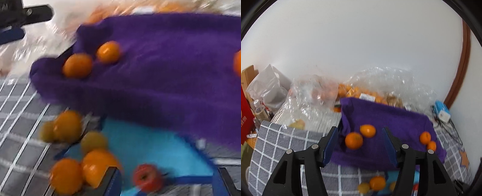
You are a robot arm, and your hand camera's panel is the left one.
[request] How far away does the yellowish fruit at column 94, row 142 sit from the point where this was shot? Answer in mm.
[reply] 185
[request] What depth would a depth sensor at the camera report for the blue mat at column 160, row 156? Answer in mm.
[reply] 175
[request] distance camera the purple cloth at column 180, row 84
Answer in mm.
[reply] 232
